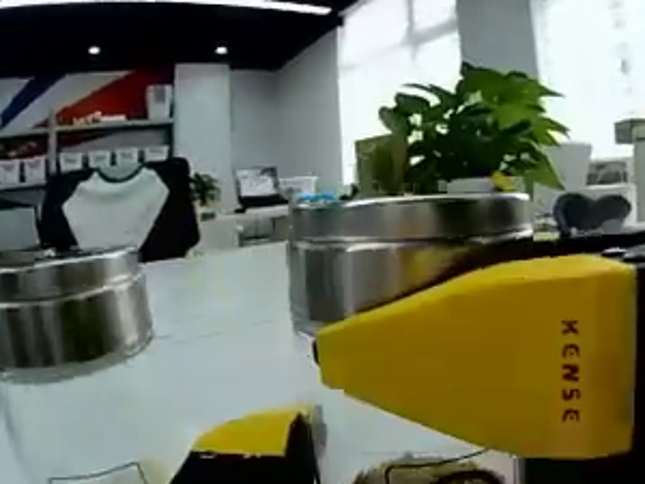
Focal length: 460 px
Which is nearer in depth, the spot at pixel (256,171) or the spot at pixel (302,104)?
the spot at pixel (256,171)
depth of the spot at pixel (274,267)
2.7 ft
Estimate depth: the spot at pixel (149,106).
15.4 ft
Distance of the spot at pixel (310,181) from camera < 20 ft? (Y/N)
Y
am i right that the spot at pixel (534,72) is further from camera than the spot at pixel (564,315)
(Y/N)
Y
